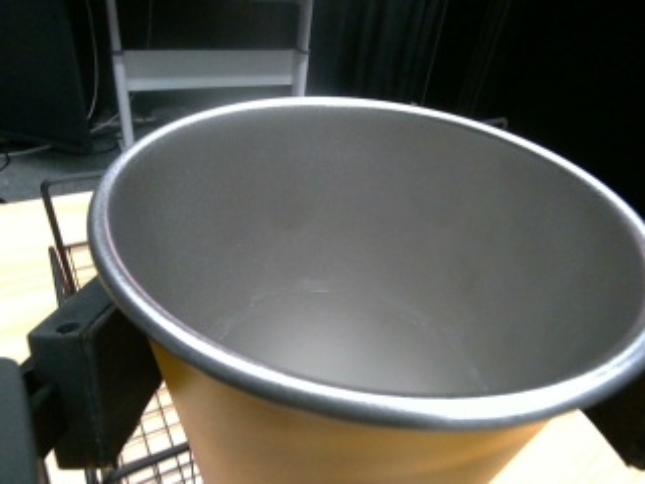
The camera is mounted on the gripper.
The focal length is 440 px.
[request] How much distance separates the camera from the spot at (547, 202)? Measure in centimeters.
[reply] 7.6 centimeters
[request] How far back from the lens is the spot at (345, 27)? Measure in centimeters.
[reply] 212.9 centimeters
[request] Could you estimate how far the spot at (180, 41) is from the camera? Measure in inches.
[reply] 71.8 inches
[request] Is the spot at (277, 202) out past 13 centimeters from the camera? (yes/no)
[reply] no
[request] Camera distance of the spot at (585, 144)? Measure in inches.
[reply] 45.3 inches
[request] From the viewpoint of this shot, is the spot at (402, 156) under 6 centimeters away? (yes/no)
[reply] no
